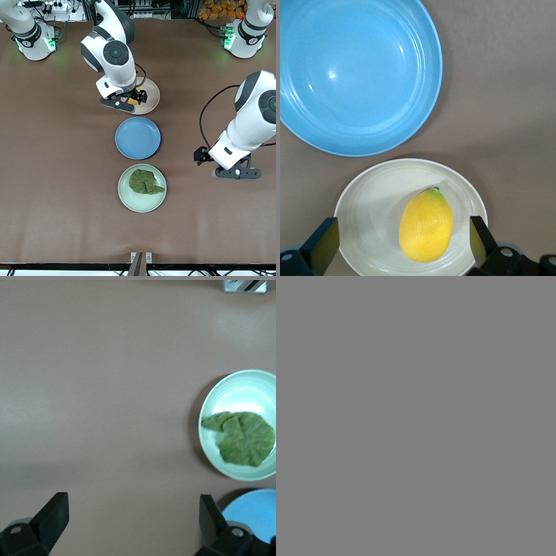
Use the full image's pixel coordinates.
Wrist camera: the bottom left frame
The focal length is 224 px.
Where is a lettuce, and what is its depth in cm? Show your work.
Position in the image: (245, 439)
Edges: (238, 411), (238, 464)
Apparent size = 464 − 411 = 53 px
Real size ≈ 9.8 cm
Depth = focal length × real size / apparent size = 224 × 9.8 / 53 = 41.4 cm
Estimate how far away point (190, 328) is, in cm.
40.7
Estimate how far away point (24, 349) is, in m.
0.377
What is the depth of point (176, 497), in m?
0.412
